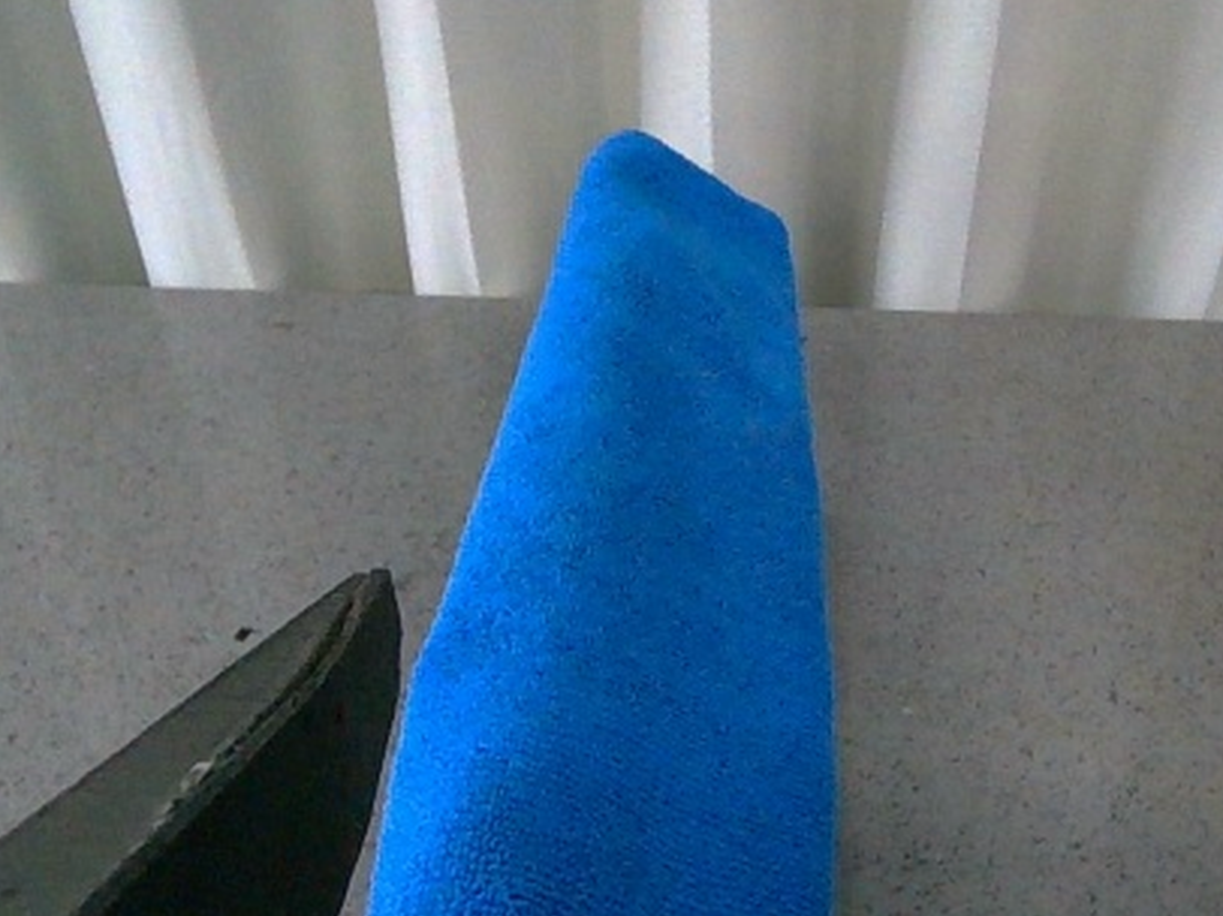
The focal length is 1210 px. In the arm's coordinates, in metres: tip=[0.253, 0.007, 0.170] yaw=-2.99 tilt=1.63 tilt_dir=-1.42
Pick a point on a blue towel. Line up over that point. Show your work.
Blue towel: pixel (603, 866)
Spot straight below the gripper: below the image
Offset right in the image ≈ -0.036 m
Offset up in the image ≈ 0.080 m
Image right, in the arm's axes = (cos(yaw), sin(yaw)) = (cos(-2.99), sin(-2.99)) = (-0.989, -0.151)
Image up, in the arm's axes = (-sin(yaw), cos(yaw)) = (0.151, -0.989)
Move = offset right · image right + offset up · image up = -0.036 · (-0.989, -0.151) + 0.080 · (0.151, -0.989) = (0.048, -0.074) m
Goal = tip + move = (0.253, 0.007) + (0.048, -0.074) = (0.301, -0.067) m
Length of the move = √(0.048² + (-0.074)²) = 0.088 m
Lined up before moving (within 0.02 m)? 0.088 ≥ 0.02, so no
